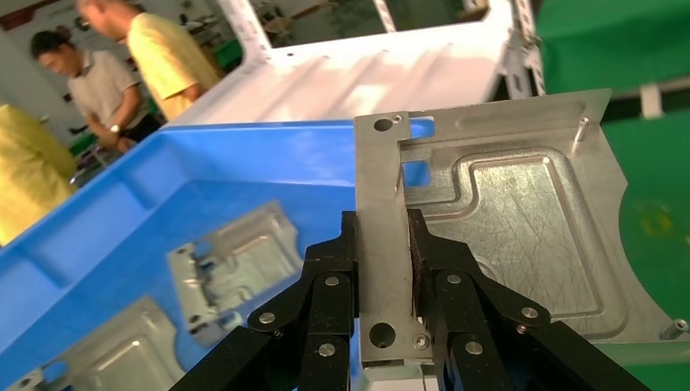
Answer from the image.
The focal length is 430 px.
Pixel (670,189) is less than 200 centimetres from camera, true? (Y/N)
Y
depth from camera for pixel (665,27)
126.1 centimetres
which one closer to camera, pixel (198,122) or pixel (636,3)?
pixel (198,122)
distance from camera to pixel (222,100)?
74.6 centimetres
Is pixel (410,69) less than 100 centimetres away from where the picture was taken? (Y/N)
Y
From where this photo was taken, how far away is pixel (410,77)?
61.9 centimetres
